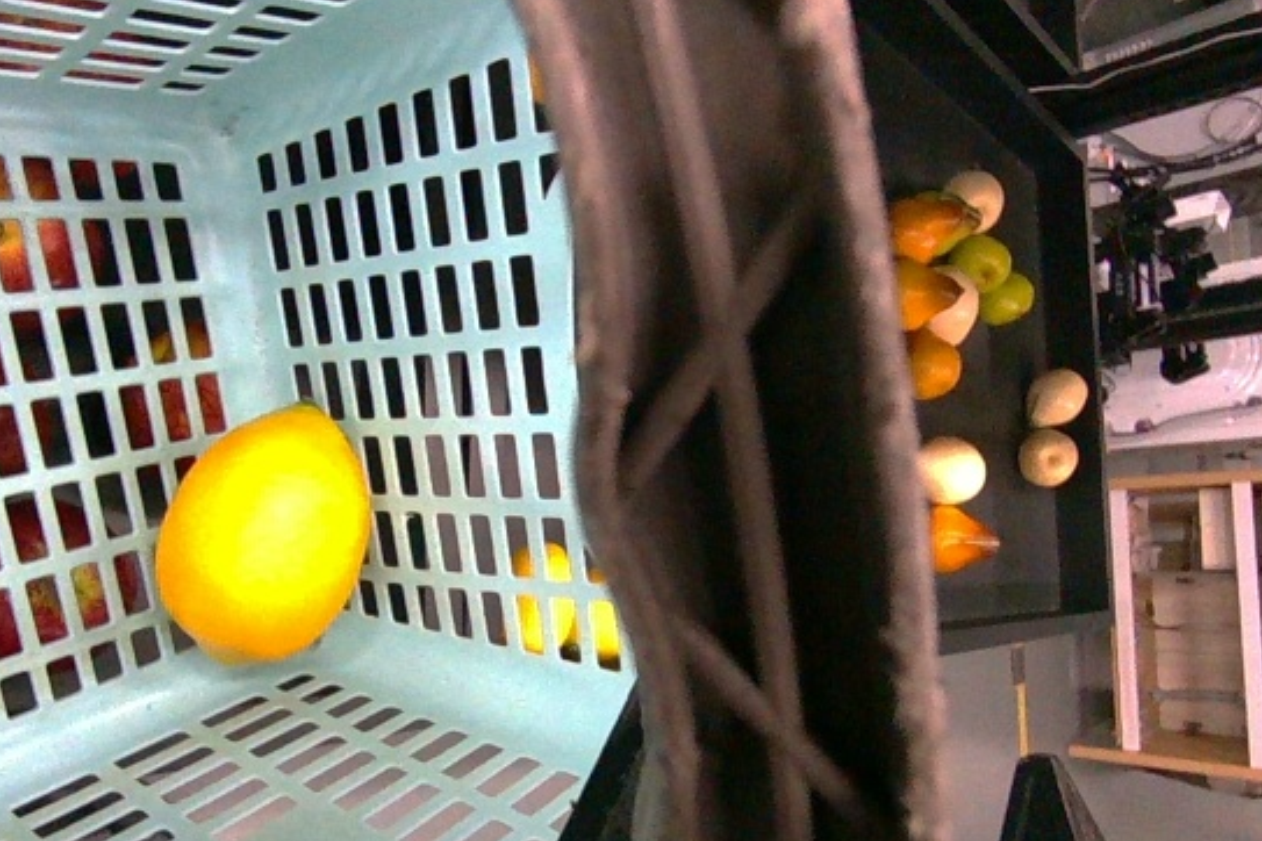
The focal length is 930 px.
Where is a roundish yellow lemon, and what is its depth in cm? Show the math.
Pixel: (263, 535)
Endpoints: (180, 626), (354, 451)
Size in pixels = √((354 − 180)² + (626 − 451)²) = 247 px
Physical size ≈ 7.6 cm
Depth = focal length × physical size / size in pixels = 930 × 7.6 / 247 = 28.6 cm
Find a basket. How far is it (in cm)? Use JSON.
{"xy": [182, 207], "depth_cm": 30.5}
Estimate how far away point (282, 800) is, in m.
0.264
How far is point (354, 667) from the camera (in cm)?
32.8
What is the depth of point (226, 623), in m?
0.287
